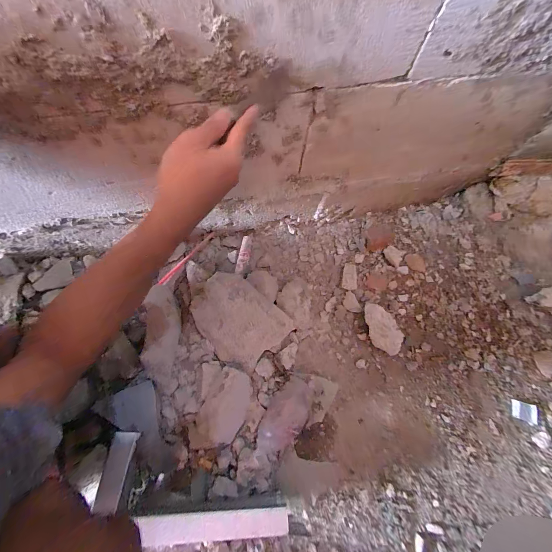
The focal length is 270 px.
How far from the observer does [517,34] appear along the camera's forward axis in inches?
13.42

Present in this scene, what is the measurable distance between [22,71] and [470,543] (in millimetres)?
973

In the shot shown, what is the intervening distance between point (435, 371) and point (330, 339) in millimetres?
244

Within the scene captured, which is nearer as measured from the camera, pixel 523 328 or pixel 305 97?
pixel 305 97

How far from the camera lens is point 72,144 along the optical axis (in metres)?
0.351

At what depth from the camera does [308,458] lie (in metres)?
0.537

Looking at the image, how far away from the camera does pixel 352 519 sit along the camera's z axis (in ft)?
1.698

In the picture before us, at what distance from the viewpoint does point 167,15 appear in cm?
25.4

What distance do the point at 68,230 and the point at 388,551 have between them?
848 millimetres

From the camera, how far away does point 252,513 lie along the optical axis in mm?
412

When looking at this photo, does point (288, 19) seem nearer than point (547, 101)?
Yes

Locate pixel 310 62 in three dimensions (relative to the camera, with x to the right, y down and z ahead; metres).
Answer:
(0.041, -0.251, 0.322)

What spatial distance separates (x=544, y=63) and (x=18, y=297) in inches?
38.10

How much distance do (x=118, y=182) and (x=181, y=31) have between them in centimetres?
24.0

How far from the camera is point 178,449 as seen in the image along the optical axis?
1.588 ft

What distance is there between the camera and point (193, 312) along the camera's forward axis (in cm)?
55.7

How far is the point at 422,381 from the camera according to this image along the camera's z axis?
610 mm

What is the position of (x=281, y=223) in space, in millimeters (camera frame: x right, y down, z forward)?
(14, -132, 690)

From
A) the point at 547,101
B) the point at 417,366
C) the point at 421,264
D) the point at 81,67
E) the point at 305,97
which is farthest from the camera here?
the point at 421,264

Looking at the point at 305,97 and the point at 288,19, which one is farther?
the point at 305,97

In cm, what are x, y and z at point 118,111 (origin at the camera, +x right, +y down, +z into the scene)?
(-18.6, -19.5, 32.4)

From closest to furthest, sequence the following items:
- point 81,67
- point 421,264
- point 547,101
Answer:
point 81,67 < point 547,101 < point 421,264

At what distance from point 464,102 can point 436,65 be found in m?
0.106
